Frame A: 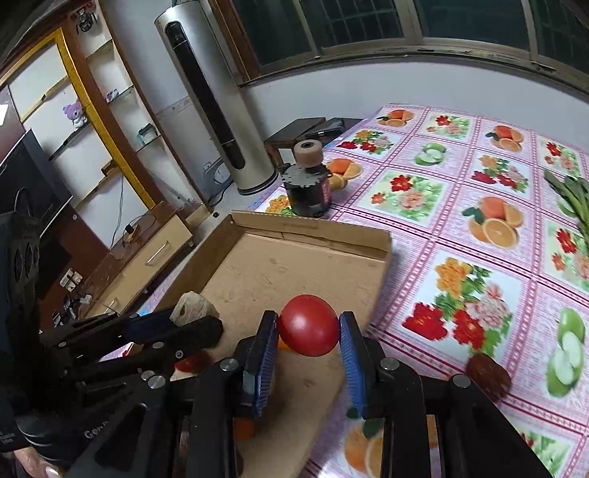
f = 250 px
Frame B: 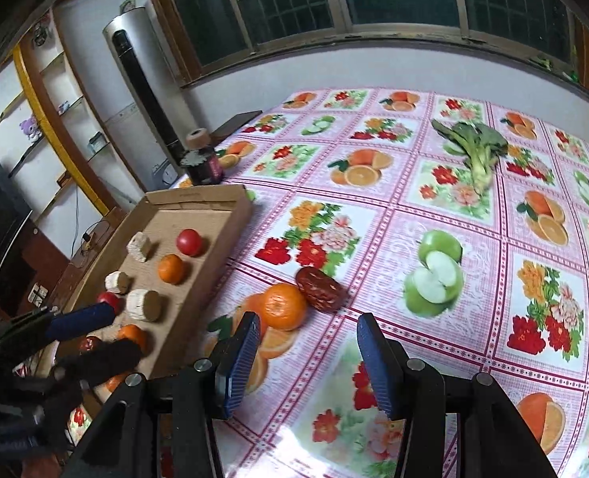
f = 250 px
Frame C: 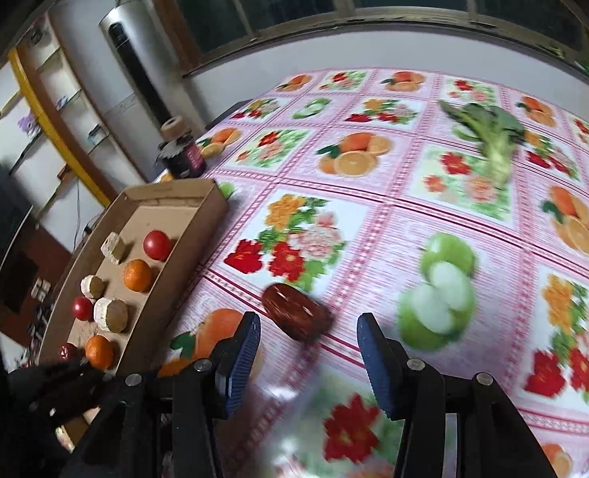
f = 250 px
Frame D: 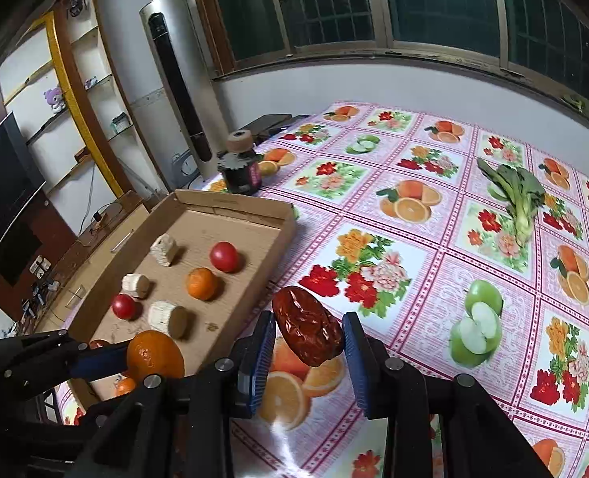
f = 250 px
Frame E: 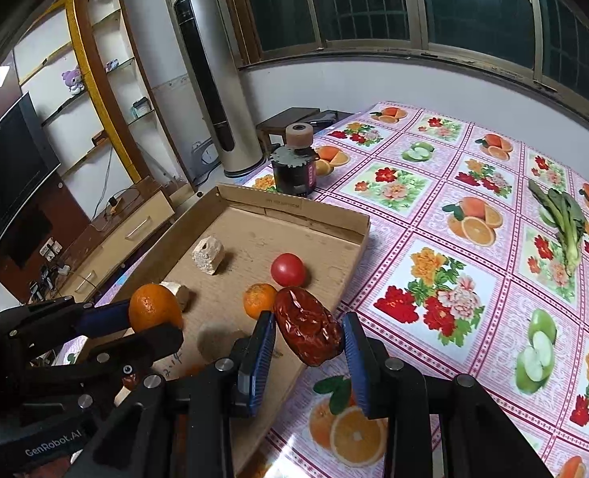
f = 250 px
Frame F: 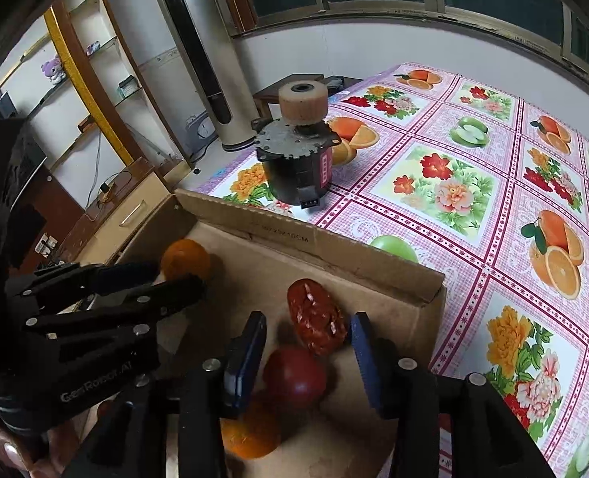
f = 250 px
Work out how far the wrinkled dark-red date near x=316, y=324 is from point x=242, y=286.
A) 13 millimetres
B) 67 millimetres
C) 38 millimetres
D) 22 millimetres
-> B)
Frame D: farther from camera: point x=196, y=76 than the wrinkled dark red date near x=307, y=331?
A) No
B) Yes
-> B)
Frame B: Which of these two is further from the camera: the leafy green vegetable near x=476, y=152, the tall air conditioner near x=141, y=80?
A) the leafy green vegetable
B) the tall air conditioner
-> B)
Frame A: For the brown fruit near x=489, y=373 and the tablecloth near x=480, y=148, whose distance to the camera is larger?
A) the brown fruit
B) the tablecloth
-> B)
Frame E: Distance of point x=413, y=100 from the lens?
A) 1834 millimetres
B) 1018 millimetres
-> B)
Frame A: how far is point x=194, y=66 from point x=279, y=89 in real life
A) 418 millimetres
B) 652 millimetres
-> B)
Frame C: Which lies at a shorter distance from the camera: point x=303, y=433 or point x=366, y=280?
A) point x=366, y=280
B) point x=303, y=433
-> B)
